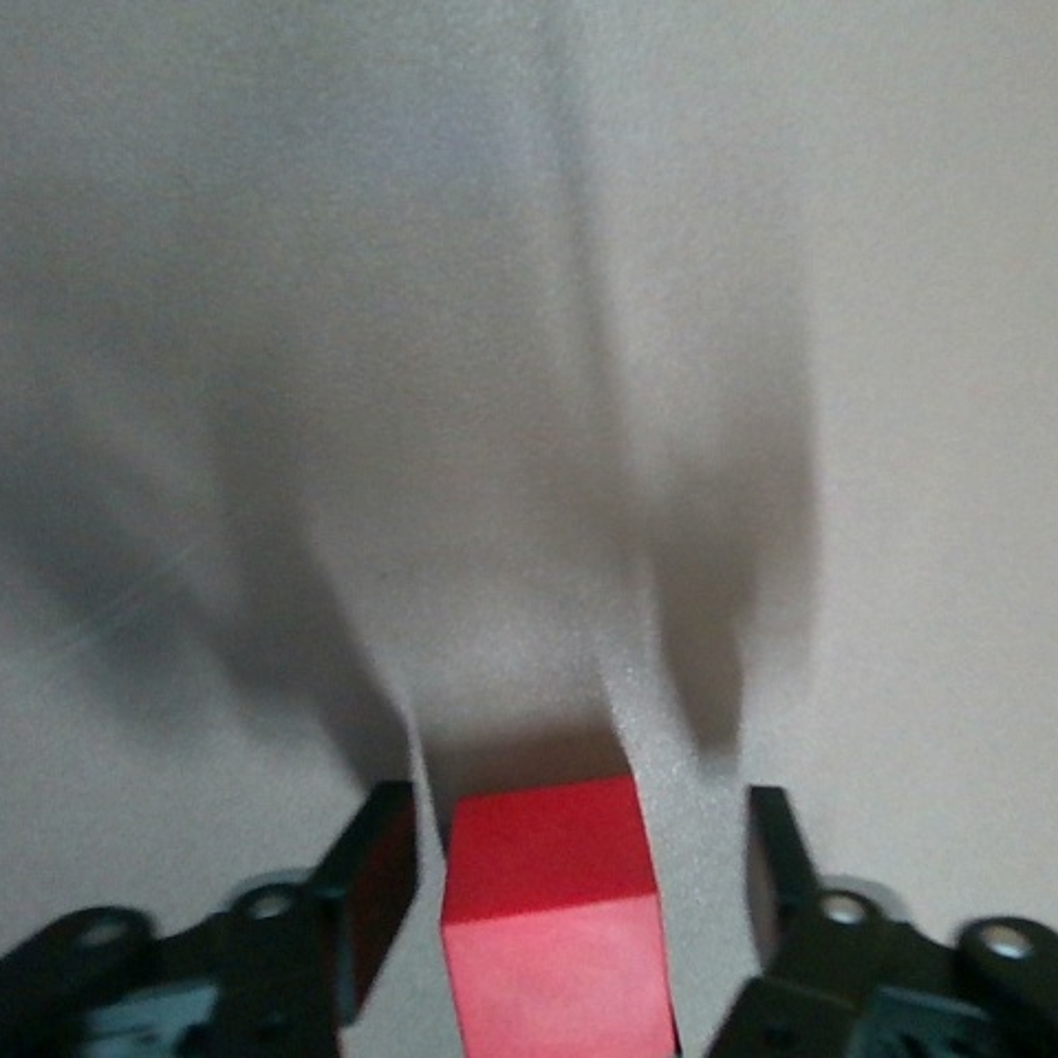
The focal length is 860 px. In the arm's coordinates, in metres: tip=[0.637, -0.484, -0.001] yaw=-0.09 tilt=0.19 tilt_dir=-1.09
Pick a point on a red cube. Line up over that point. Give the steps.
Red cube: pixel (552, 915)
Where the gripper would land: (581, 861)
Offset right in the picture ~ -0.005 m
Offset up in the picture ~ 0.014 m, after correcting for the viewing angle (in raw pixels, the point is below the landing spot)
Picture right, in the arm's axes = (cos(yaw), sin(yaw)) = (cos(-0.09), sin(-0.09)) = (0.996, -0.090)
Picture up, in the arm's axes = (-sin(yaw), cos(yaw)) = (0.090, 0.996)
Move = offset right * picture right + offset up * picture up = -0.005 * (0.996, -0.090) + 0.014 * (0.090, 0.996) = (-0.004, 0.014) m
Goal = tip + move = (0.637, -0.484) + (-0.004, 0.014) = (0.633, -0.470) m
Distance to move = sqrt((-0.004)**2 + 0.014**2) = 0.015 m
Lined up before the move (within 0.02 m)? 0.015 < 0.02, so yes
